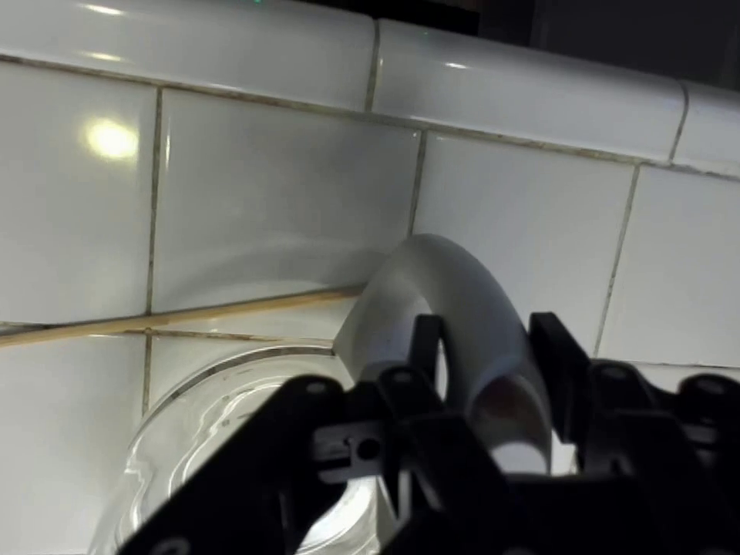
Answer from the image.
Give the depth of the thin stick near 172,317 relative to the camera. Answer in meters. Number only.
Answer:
0.250
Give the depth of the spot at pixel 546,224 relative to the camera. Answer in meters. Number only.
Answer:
0.275
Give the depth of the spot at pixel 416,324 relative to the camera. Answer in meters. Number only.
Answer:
0.157
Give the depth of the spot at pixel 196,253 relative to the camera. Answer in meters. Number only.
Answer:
0.247
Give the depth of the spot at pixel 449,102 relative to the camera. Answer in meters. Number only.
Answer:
0.252
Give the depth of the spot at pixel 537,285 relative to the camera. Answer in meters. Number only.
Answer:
0.282
